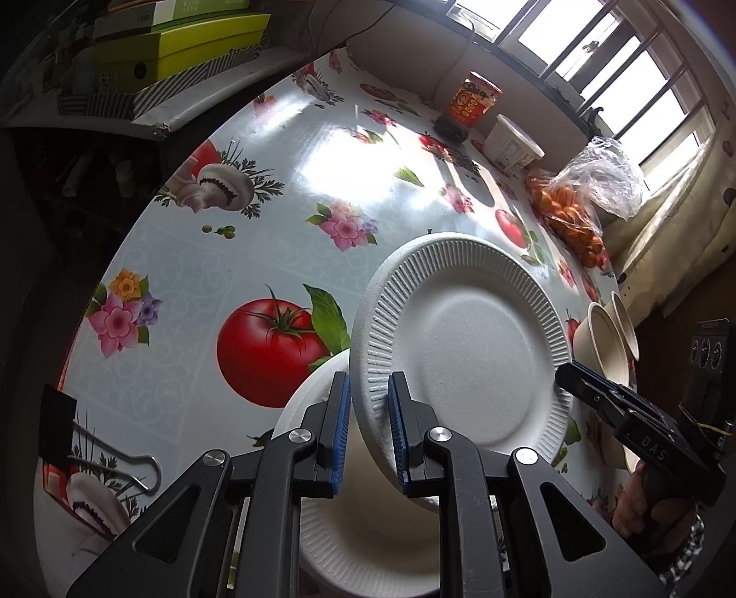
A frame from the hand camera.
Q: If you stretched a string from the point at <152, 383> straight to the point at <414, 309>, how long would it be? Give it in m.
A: 0.155 m
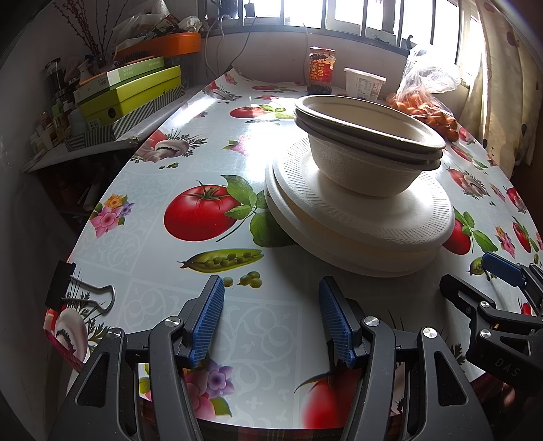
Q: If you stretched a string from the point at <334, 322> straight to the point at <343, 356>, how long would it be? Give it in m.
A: 0.021 m
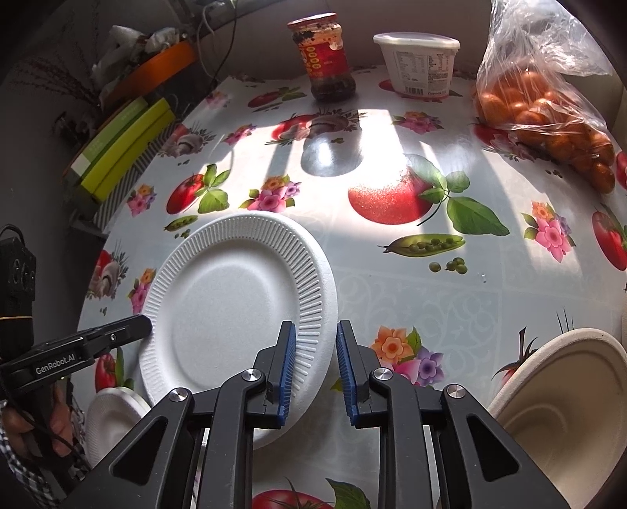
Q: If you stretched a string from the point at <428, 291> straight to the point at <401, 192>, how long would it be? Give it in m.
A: 0.084 m
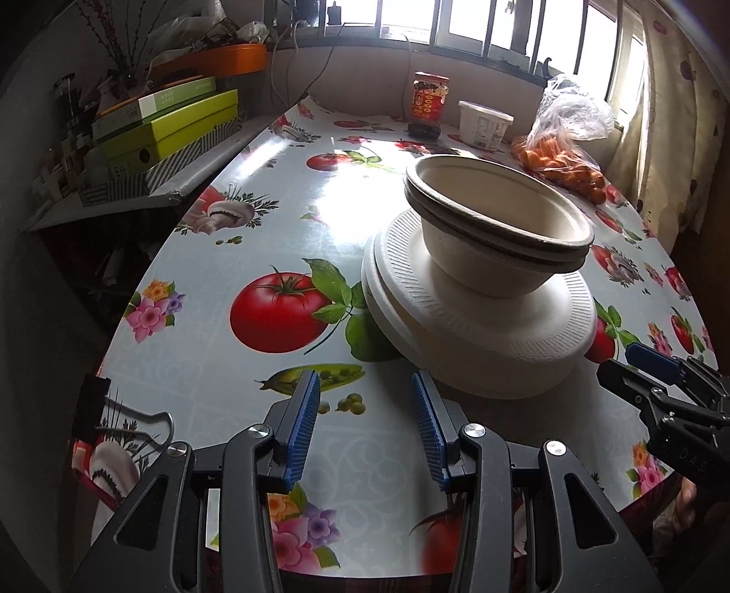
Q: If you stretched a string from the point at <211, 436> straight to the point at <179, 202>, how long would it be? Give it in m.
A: 0.350 m
